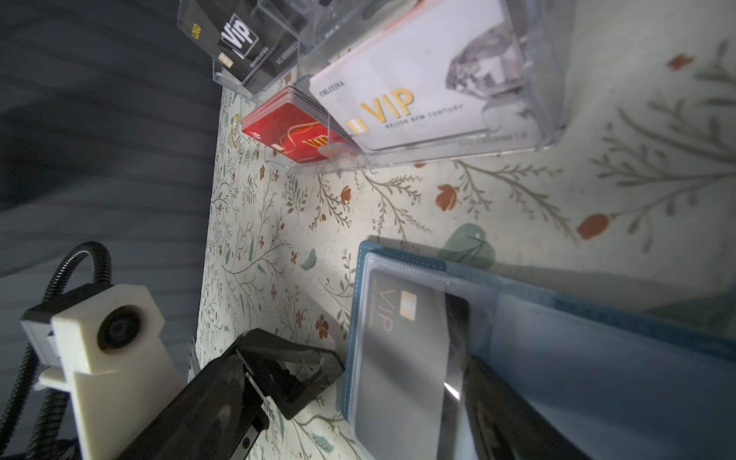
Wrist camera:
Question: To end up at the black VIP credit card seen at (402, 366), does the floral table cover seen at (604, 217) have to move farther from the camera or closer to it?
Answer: farther

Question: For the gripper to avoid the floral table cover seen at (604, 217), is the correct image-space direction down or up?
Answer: down

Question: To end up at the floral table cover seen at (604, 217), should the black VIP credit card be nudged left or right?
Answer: right

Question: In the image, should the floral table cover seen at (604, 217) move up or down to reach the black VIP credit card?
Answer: down

